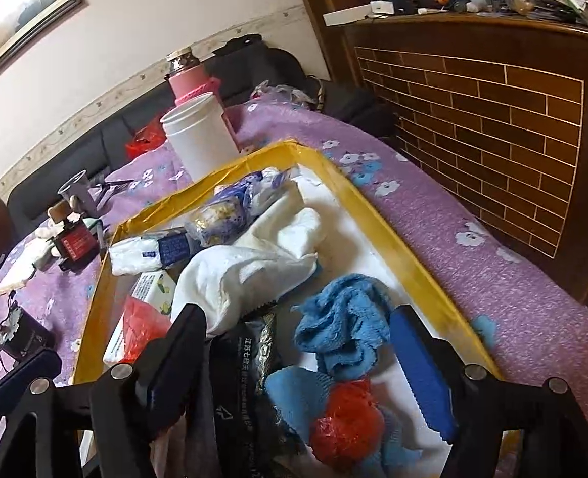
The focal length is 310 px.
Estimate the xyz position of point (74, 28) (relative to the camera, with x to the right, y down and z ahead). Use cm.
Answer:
(-121.7, -113.2, 108.1)

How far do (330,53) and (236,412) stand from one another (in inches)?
64.70

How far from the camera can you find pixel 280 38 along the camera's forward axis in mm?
1515

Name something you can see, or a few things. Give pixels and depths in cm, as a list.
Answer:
- blue knitted cloth [342, 327]: 14.6 cm

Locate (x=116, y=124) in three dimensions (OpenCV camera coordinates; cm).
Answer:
(-90.3, -57.1, 131.4)

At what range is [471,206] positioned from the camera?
3.004 ft

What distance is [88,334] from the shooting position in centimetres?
20.0

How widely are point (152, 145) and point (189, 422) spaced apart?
1242mm

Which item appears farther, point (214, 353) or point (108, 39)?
point (108, 39)

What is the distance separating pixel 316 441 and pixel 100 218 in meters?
0.52

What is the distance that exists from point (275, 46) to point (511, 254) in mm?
1776

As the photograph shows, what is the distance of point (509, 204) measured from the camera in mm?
744

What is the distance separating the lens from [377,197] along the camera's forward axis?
9.74 inches

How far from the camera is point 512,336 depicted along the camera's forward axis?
0.416 feet

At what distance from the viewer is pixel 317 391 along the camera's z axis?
0.13 m

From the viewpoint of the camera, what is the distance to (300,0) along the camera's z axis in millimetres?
1430

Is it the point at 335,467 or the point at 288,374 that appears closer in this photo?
the point at 335,467

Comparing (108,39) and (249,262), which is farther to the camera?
(108,39)
